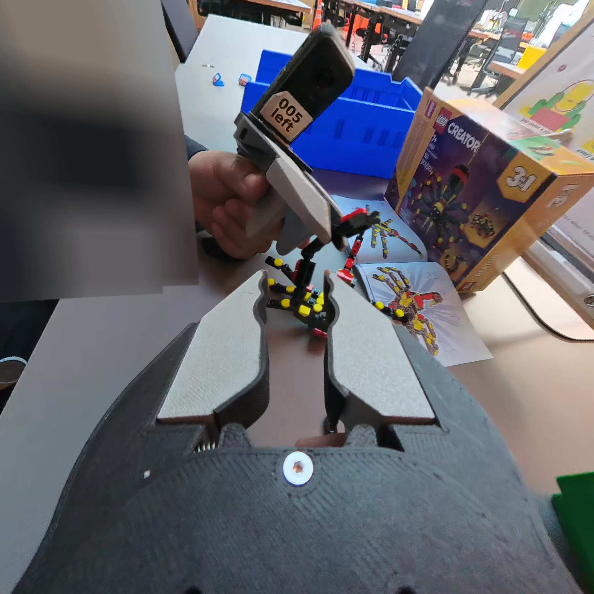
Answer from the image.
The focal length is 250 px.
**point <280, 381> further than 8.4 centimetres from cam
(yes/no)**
yes

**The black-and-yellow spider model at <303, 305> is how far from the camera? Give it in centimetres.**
Close to 21.9 centimetres.

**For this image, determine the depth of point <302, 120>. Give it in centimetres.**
The depth is 22.9 centimetres.

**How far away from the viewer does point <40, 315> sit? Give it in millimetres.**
Its depth is about 285 millimetres.

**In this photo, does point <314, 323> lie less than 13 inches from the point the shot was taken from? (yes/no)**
yes

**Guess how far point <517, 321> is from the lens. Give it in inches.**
10.8 inches.

